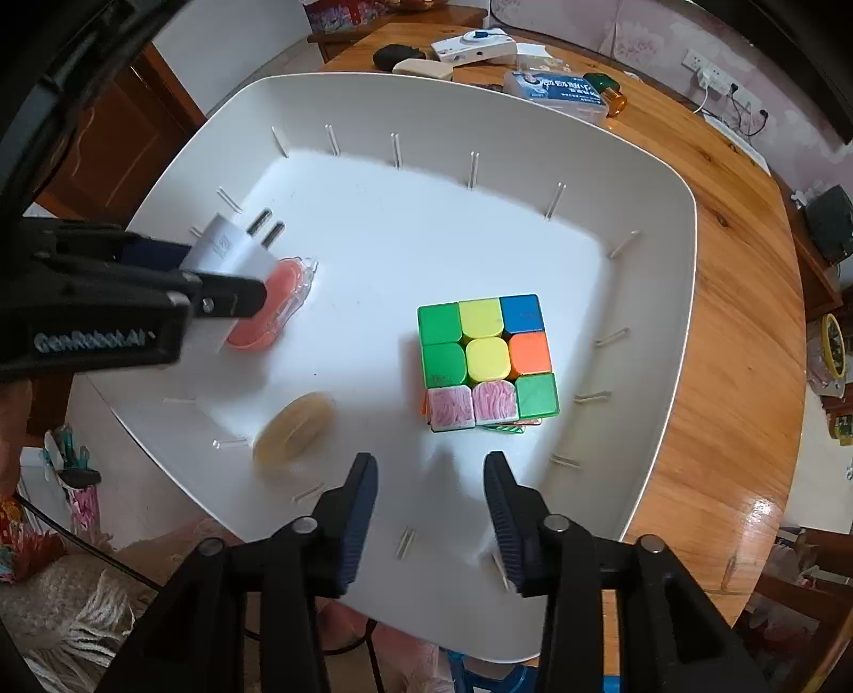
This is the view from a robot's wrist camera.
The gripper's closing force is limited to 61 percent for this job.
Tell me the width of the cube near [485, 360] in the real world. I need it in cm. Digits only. 1.7
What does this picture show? A white tray on a wooden table holds a colourful puzzle cube and a few other small items, with black gripper jaws reaching in from the edges.
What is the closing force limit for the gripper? The closing force limit is 61 percent.
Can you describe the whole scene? A large white tray with a puzzle cube, a pinkish-red item and a tan oval object in it sits on a wooden table in a room. One black gripper at the left holds a white plug adapter, and the jaws of another reach in from the bottom. More items lie on the table behind the tray, and there is a power strip by the wall.
